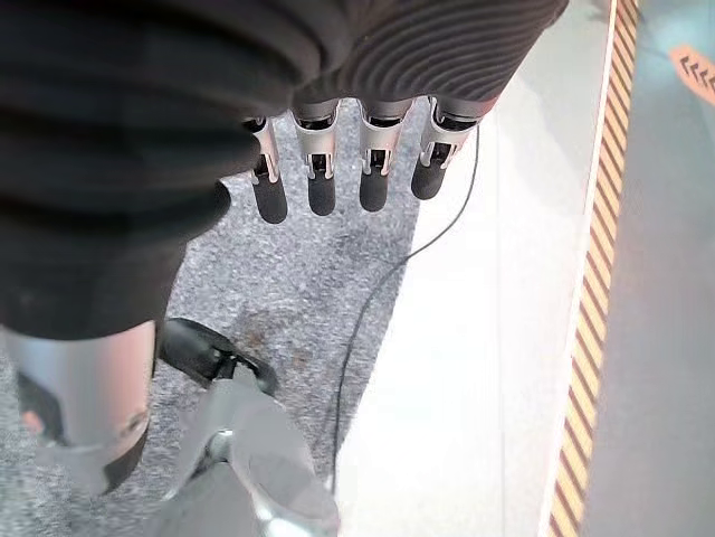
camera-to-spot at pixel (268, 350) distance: 58.2 cm
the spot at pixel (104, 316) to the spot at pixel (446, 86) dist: 10.5 cm
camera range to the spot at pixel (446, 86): 10.4 cm
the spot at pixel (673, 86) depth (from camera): 104.9 cm
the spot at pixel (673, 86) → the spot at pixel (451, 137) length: 142.3 cm
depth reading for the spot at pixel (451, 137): 14.3 cm
